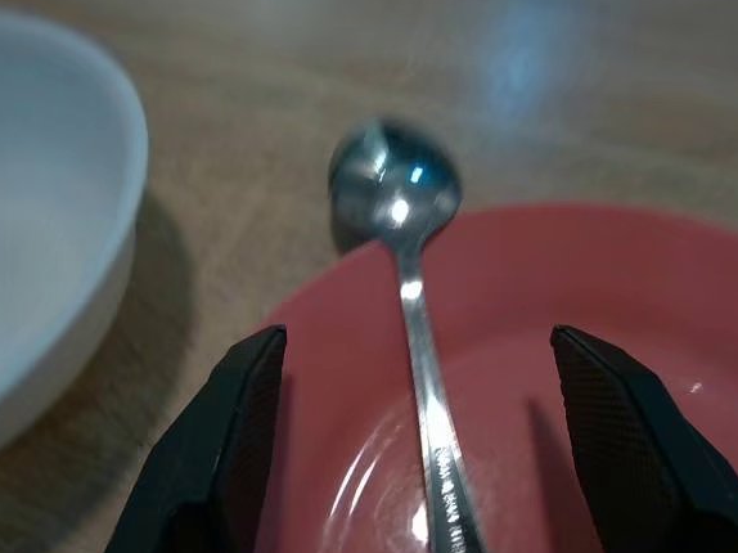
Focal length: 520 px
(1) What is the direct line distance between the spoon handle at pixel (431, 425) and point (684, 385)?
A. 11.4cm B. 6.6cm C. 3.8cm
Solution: B
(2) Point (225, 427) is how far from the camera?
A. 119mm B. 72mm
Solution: B
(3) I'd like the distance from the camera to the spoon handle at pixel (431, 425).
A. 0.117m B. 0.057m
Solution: A
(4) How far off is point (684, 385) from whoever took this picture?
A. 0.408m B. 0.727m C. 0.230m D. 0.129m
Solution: D
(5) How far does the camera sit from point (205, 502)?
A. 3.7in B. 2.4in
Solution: B
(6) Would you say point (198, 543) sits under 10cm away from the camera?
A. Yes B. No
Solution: A
